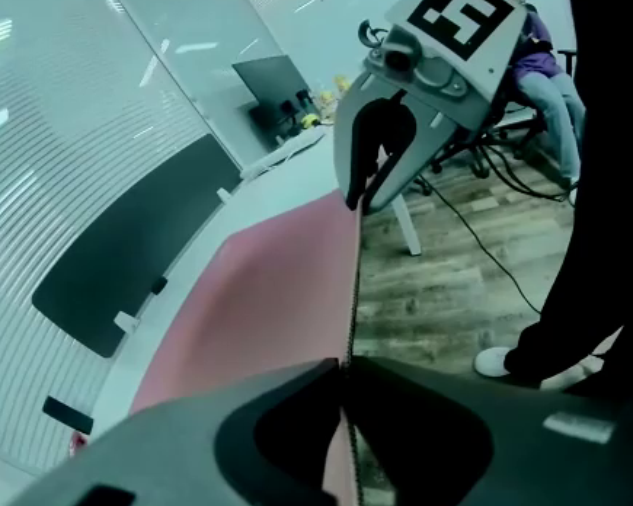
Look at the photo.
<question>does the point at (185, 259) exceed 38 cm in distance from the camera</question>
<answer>Yep.</answer>
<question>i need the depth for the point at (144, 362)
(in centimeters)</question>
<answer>33.4 cm.</answer>
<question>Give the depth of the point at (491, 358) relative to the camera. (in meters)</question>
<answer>0.617 m.</answer>
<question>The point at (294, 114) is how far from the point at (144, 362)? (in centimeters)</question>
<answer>123.6 cm.</answer>
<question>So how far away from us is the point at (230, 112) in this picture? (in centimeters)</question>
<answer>92.1 cm.</answer>
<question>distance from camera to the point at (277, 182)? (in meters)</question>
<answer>0.612 m.</answer>
